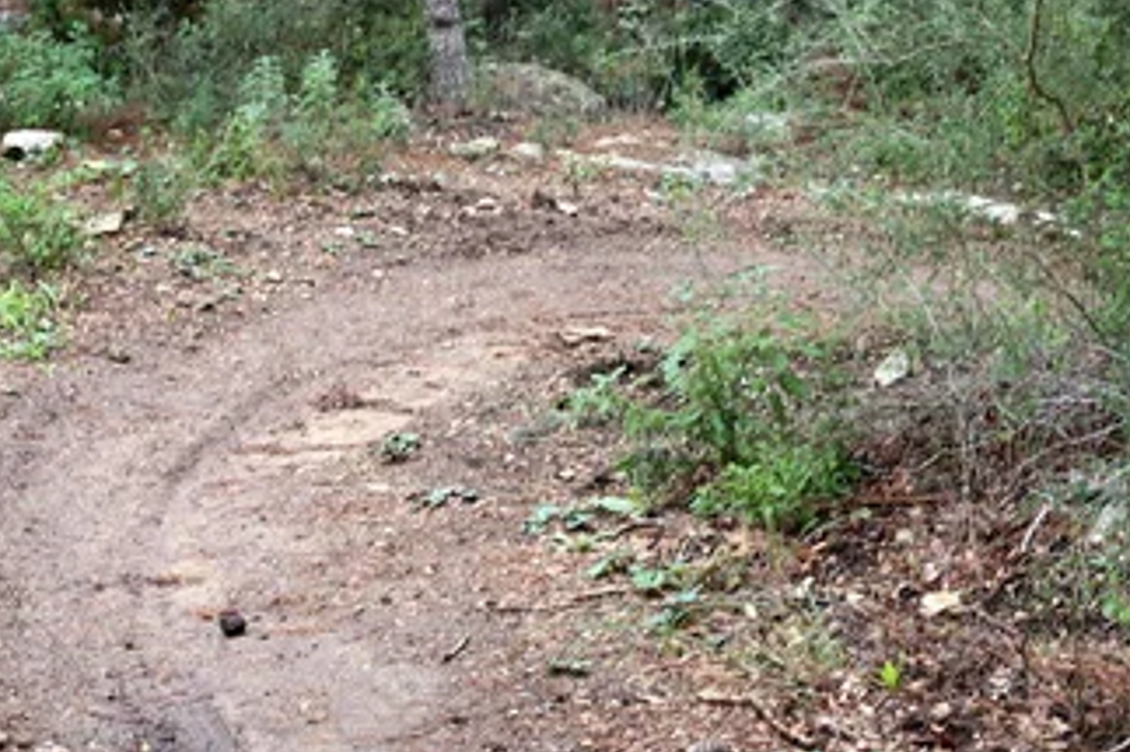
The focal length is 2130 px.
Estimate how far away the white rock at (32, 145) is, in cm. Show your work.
Endpoints: (0, 147), (64, 143)
Real size ≈ 37.8 cm
Apparent size = √((64 - 0)² + (147 - 143)²) = 64 px
Distance = focal length · real size / apparent size = 2130 · 37.8 / 64 = 1258.0 cm
